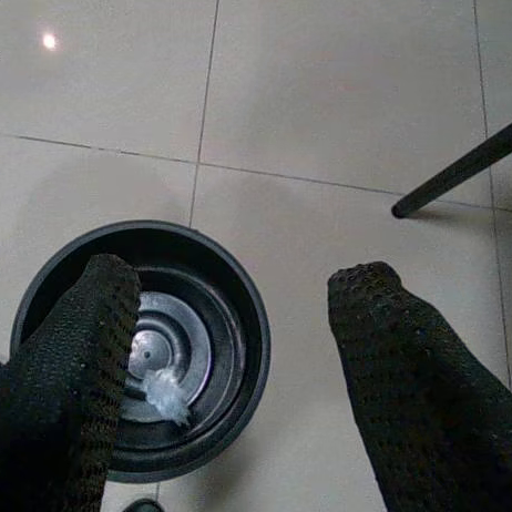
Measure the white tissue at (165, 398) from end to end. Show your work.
True size ≈ 6.6 cm
Endpoints: (157, 372), (173, 420)
Size in pixels = √((173 − 157)² + (420 − 372)²) = 51 px
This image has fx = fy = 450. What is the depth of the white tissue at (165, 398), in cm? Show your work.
Depth = focal length × true size / size in pixels = 450 × 6.6 / 51 = 58.2 cm
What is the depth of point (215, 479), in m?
0.580
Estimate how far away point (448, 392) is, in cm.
6.2
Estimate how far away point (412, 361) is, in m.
0.068
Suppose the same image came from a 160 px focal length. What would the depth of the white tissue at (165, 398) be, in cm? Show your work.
Depth = focal length × true size / size in pixels = 160 × 6.6 / 51 = 20.7 cm
